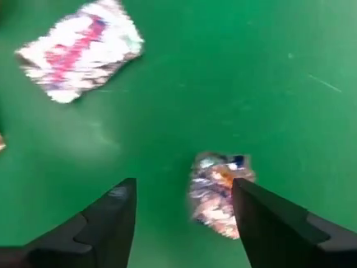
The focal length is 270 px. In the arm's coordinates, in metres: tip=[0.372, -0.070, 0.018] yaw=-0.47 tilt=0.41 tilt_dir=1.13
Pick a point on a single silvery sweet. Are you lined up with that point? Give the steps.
Single silvery sweet: at (216, 192)
Where the gripper would land: (188, 189)
Error right in the picture: about 0.013 m
Error up in the picture: about -0.001 m
Picture right, in the arm's axes = (cos(yaw), sin(yaw)) = (cos(-0.47), sin(-0.47)) = (0.892, -0.453)
Picture up, in the arm's axes = (-sin(yaw), cos(yaw)) = (0.453, 0.892)
Move = error right * picture right + error up * picture up = 0.013 * (0.892, -0.453) + (-0.001) * (0.453, 0.892) = (0.011, -0.007) m
Target = tip + move = (0.372, -0.070) + (0.011, -0.007) = (0.383, -0.077) m
Distance to move = sqrt(0.011^2 + (-0.007)^2) = 0.013 m
Lined up (within 0.02 m)? 0.013 < 0.02, so yes
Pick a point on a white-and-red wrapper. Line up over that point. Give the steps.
White-and-red wrapper: at (81, 49)
Where the gripper would land: (188, 189)
Error right in the picture: about -0.049 m
Error up in the picture: about 0.064 m
Picture right, in the arm's axes = (cos(yaw), sin(yaw)) = (cos(-0.47), sin(-0.47)) = (0.892, -0.453)
Picture up, in the arm's axes = (-sin(yaw), cos(yaw)) = (0.453, 0.892)
Move = error right * picture right + error up * picture up = -0.049 * (0.892, -0.453) + 0.064 * (0.453, 0.892) = (-0.015, 0.079) m
Target = tip + move = (0.372, -0.070) + (-0.015, 0.079) = (0.357, 0.009) m
Distance to move = sqrt((-0.015)^2 + 0.079^2) = 0.080 m
Already lined up (within 0.02 m)? 0.080 >= 0.02, so no
